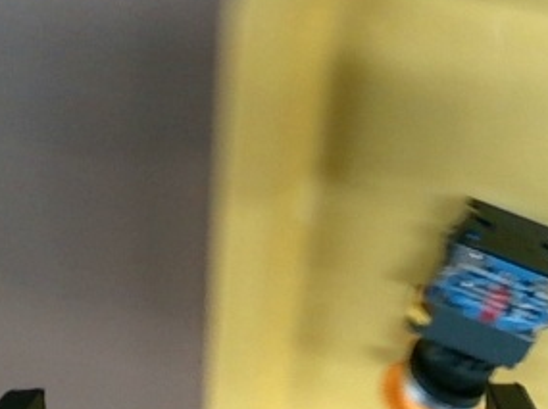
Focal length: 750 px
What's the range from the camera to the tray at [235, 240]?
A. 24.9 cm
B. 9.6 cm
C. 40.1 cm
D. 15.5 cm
A

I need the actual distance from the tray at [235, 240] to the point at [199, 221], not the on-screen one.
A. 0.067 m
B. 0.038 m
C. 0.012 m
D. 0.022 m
B

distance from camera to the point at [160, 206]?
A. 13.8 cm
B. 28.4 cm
B

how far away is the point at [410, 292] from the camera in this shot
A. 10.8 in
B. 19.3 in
A

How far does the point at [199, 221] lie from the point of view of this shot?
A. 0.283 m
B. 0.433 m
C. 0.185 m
A

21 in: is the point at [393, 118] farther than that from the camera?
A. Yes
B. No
B

